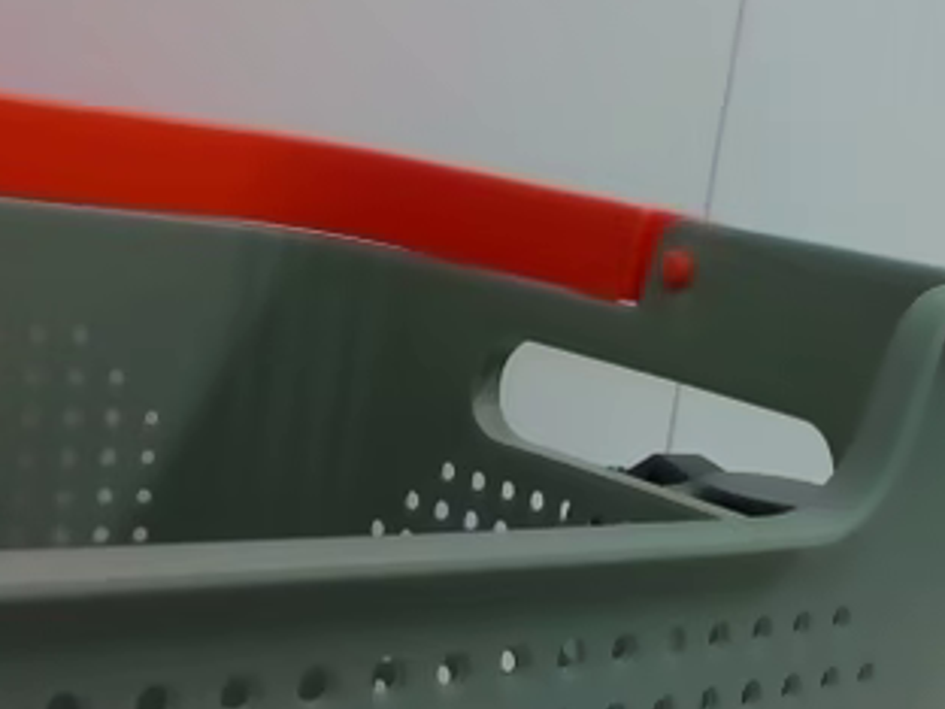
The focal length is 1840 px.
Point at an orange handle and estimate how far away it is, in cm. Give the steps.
Pixel: (177, 171)
Edge pixels: (174, 214), (188, 121)
Apparent size = √((188 − 174)² + (214 − 121)²) = 94 px
Actual size ≈ 2.3 cm
Depth = focal length × actual size / apparent size = 1840 × 2.3 / 94 = 45.0 cm
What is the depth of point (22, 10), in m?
0.458
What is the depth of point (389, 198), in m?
0.475
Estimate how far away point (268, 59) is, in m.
0.512
